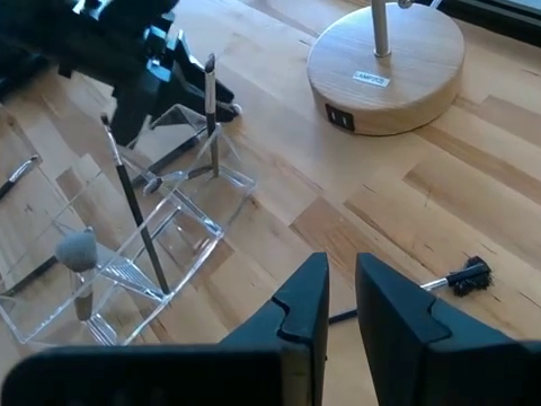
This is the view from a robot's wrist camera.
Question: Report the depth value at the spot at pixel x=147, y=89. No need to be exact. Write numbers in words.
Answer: Twenty-eight centimetres.

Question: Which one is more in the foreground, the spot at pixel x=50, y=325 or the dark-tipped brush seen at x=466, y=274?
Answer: The dark-tipped brush seen at x=466, y=274.

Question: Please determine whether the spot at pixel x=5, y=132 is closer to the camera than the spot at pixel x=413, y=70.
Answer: No.

